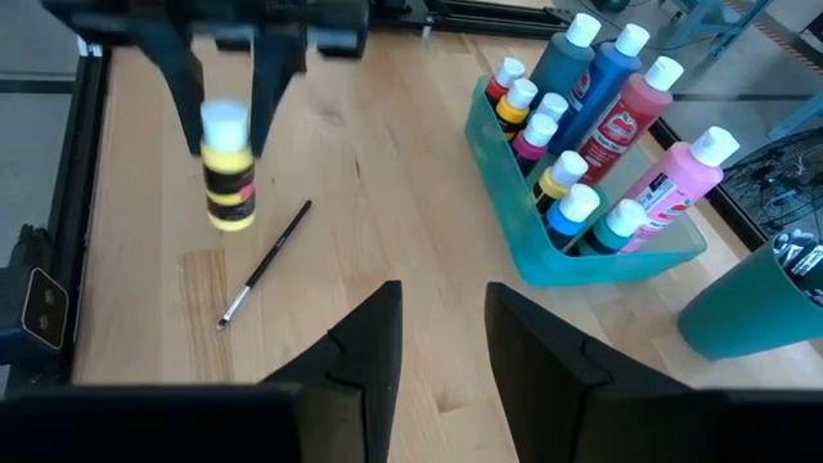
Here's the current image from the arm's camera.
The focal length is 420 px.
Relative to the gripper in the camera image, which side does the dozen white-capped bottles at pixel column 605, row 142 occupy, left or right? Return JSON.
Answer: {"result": "right"}
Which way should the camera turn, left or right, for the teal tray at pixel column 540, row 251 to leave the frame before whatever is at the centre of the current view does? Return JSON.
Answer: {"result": "left"}
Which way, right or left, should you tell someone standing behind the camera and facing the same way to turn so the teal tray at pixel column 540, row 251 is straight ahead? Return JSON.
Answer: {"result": "right"}
